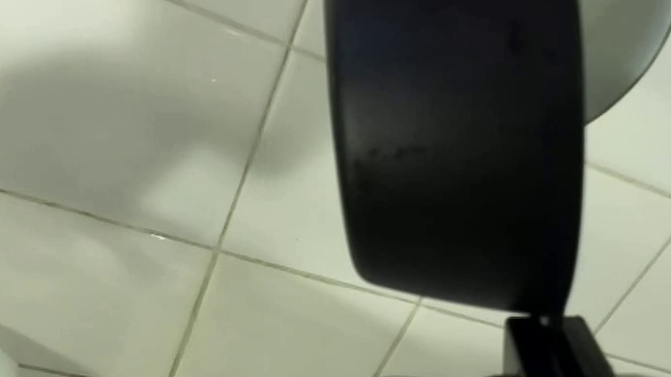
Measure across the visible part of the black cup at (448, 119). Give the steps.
True size ≈ 4.3 cm
Opposite edges: (332, 119), (583, 119)
Size in the image = 583 − 332 = 251 px
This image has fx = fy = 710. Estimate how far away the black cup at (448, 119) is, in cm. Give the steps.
Distance = focal length × true size ÷ size in the image = 710 × 4.3 ÷ 251 = 12.2 cm
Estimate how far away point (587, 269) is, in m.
0.418
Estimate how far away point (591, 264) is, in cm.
41.6
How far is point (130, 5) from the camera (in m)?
0.285
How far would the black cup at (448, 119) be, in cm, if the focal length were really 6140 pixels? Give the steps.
Distance = focal length × true size ÷ size in the image = 6140 × 4.3 ÷ 251 = 105.2 cm
